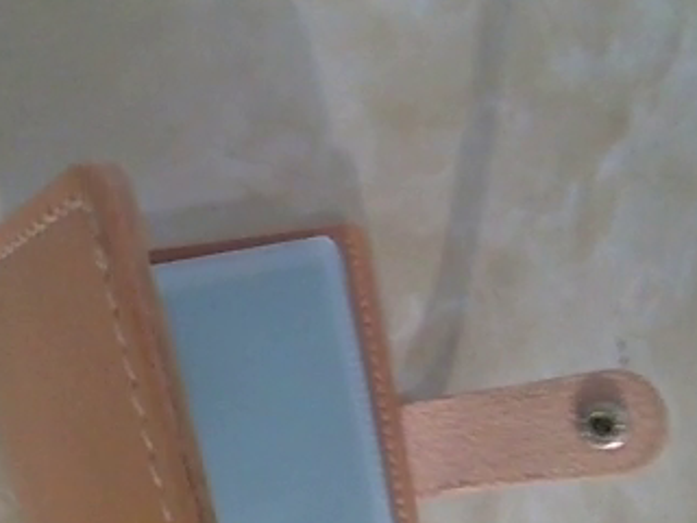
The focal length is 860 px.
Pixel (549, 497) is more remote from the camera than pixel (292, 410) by 2.6 inches.
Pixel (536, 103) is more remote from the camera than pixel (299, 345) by 3.0 inches.
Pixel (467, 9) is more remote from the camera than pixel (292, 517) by 2.7 inches.
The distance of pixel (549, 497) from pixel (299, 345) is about 3.8 inches.
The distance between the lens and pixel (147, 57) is 6.4 inches.
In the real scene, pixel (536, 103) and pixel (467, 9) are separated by 1.3 inches, point to point.
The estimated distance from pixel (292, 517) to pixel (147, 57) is 3.6 inches.
